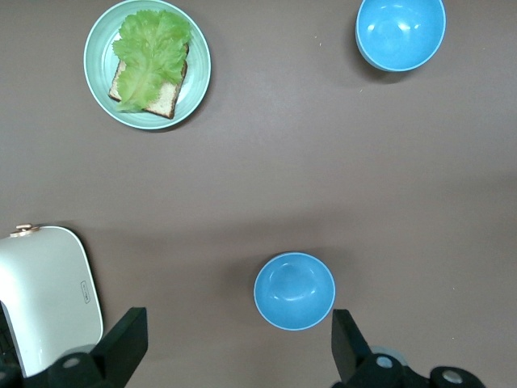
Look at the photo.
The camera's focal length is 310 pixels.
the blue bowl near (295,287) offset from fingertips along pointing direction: 39 centimetres
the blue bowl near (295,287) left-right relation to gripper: right
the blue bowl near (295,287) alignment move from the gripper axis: right by 7 centimetres, down by 13 centimetres
